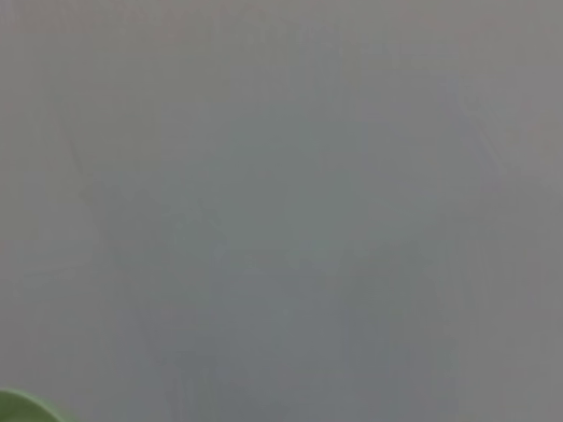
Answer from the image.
Input: Could you check if the spot at pixel (x=339, y=229) is closer to the camera than 100 centimetres? (yes/no)
Output: yes
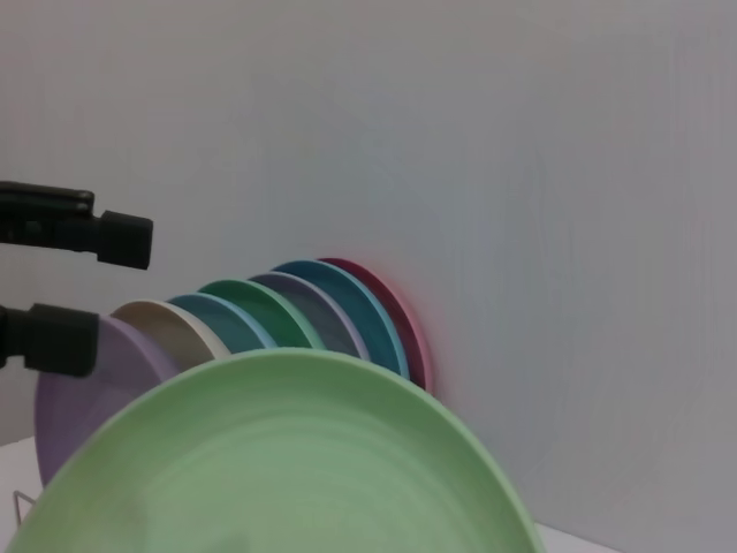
Input: Could you check if the spot at pixel (x=453, y=135) is closer to the camera than 20 centimetres? (yes/no)
Output: no
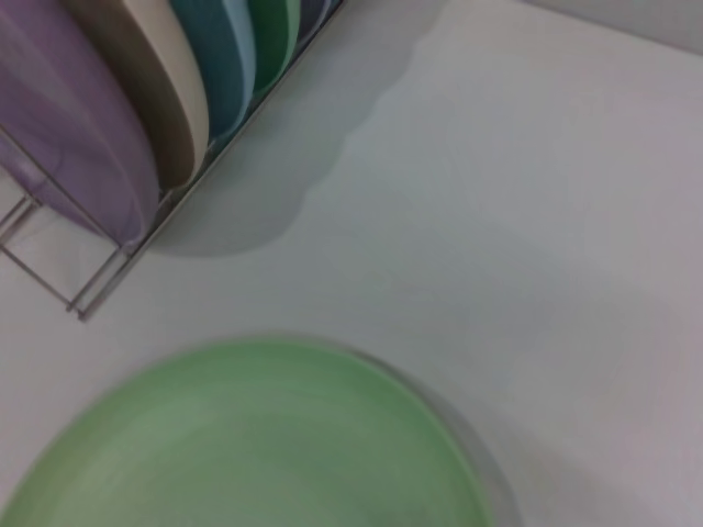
Input: Could you check if the spot at pixel (x=680, y=483) is closer to the camera than 45 centimetres? (yes/no)
Output: yes
